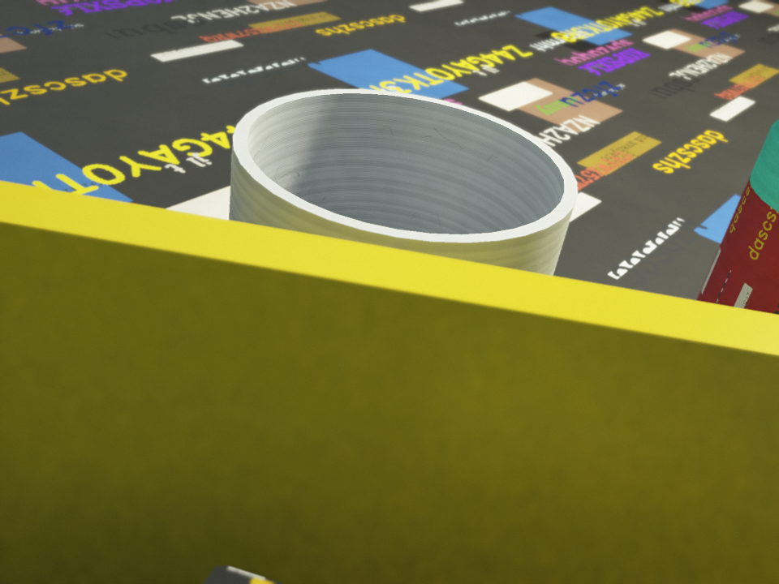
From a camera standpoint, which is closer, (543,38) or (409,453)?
(409,453)

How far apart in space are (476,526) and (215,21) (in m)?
0.529

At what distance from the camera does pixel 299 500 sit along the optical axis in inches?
5.26

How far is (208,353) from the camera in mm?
119

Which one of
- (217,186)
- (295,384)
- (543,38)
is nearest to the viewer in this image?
(295,384)

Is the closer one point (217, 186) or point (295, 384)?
point (295, 384)

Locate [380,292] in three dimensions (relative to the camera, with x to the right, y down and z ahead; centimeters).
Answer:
(-0.1, 0.0, 11.1)

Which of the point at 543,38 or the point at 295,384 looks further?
the point at 543,38

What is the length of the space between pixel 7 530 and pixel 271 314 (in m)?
0.070

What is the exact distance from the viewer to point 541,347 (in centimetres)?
11.3

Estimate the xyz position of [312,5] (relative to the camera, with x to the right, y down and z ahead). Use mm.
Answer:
(-62, -230, 661)

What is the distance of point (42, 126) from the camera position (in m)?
0.407

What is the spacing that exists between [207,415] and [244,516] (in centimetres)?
2.2

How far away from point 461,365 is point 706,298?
161mm

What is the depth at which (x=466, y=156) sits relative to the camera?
22.2 centimetres

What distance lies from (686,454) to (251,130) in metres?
0.118

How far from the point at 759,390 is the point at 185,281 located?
0.265 feet

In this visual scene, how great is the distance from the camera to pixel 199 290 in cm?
11.3

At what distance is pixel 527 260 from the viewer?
6.66 inches

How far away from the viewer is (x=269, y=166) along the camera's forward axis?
208 mm

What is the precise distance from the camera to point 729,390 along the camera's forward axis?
0.115 metres

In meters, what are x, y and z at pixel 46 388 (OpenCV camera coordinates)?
(-0.052, 0.015, 0.125)

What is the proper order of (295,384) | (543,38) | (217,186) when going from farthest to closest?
(543,38) > (217,186) > (295,384)
